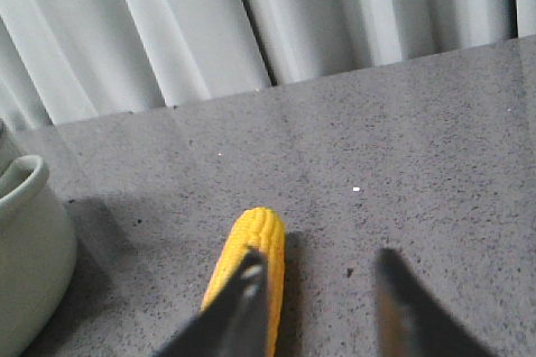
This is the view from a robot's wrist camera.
Measured along the approach axis, the fingertips are short of the corn near <258, 229> by 9.4 inches.
For alignment with the corn near <258, 229>, the direction of travel is left.
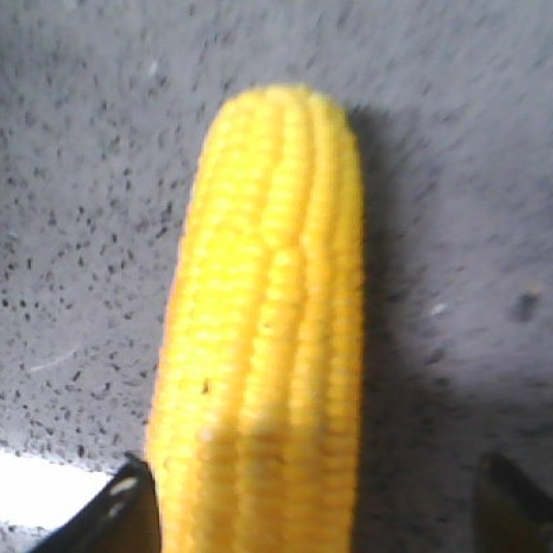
Measured along the approach axis, the fingertips are short of the corn near <253, 433> by 0.9 inches.
For alignment with the corn near <253, 433>, the direction of travel is left.
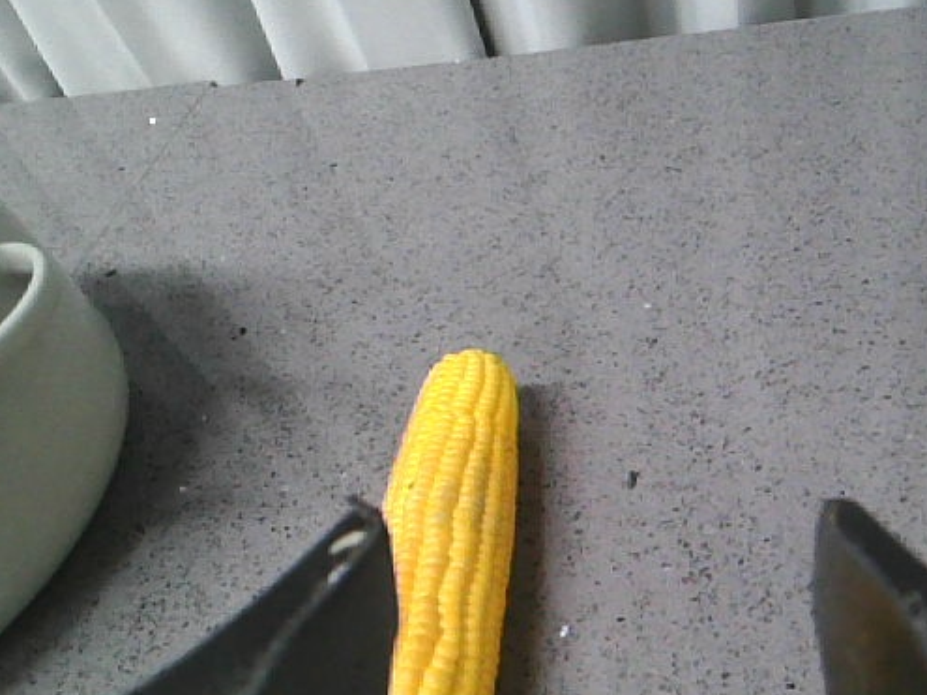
Measured along the approach axis, the fingertips are short of the corn near <452, 486> by 6.9 inches.
For alignment with the corn near <452, 486>, the direction of travel is left.
